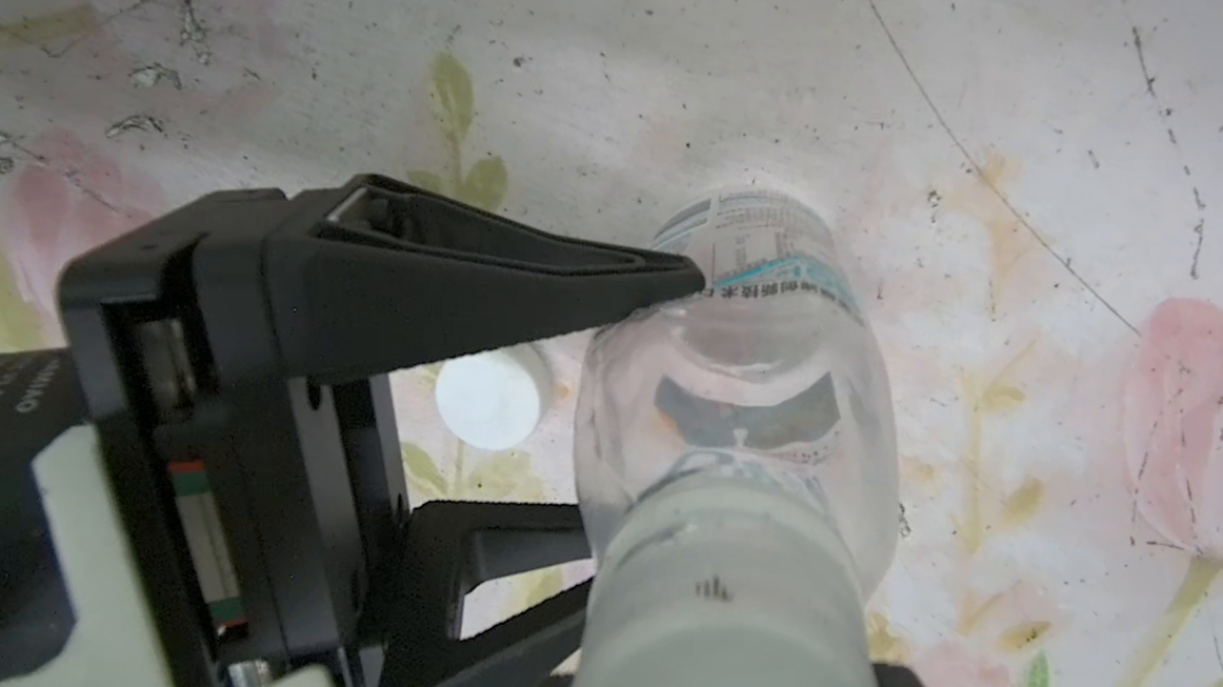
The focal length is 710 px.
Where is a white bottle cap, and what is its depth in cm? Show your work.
Position in the image: (492, 390)
Opposite edges: (440, 414), (551, 386)
Span in pixels = sqrt((551 - 440)^2 + (414 - 386)^2) = 114 px
True span: about 4.3 cm
Depth = focal length * true span / span in pixels = 710 * 4.3 / 114 = 26.8 cm
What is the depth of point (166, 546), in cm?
11.4
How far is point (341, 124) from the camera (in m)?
0.24
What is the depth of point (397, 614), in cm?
15.6
